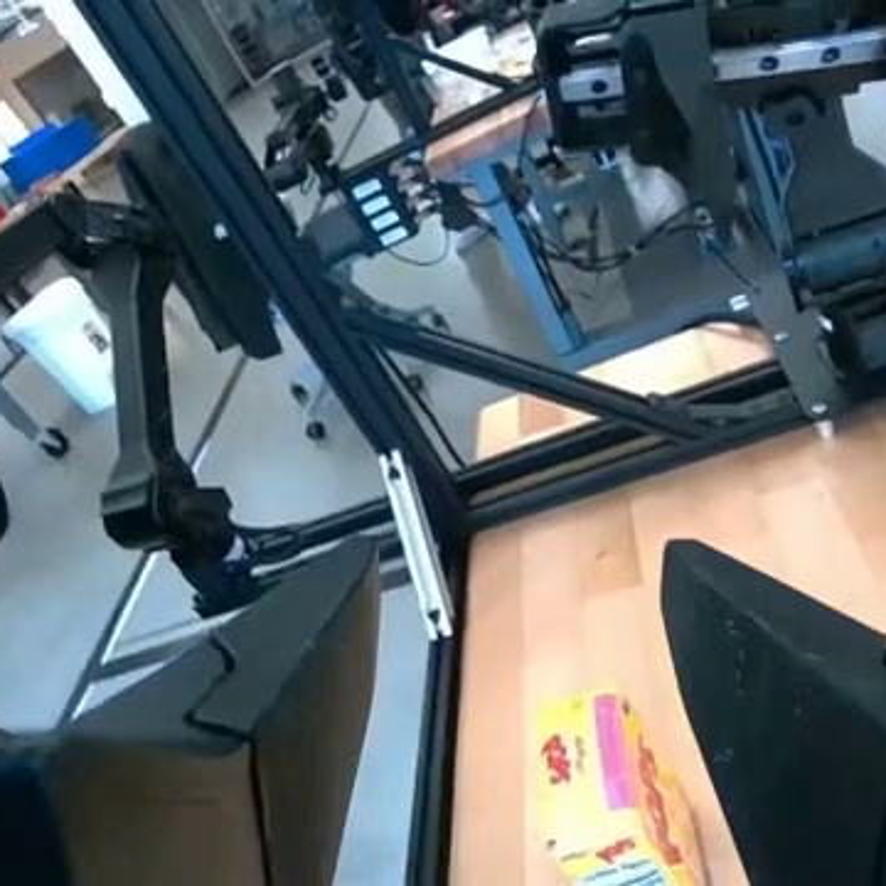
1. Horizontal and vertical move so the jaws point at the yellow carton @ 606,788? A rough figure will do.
Translate 0.05 meters right and 0.20 meters down.
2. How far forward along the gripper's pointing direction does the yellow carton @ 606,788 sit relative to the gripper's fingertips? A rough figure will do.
It's 0.16 meters.
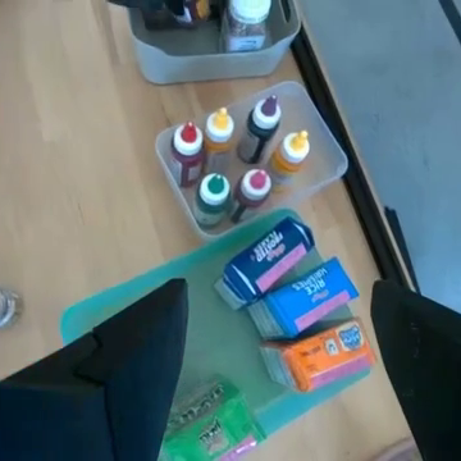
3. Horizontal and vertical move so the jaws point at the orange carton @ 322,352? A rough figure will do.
Translate 0.05 meters right and 0.16 meters down.
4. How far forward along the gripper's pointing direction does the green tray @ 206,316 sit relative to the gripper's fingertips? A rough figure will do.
It's 0.30 meters.
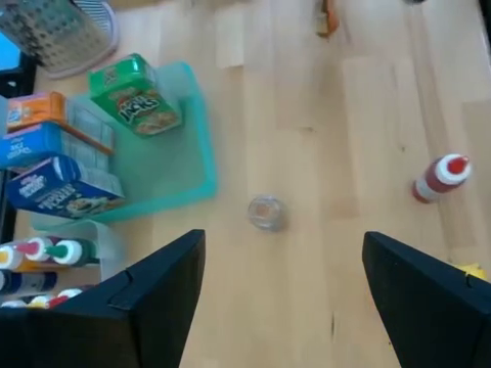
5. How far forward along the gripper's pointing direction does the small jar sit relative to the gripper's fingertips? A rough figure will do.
It's 0.25 meters.
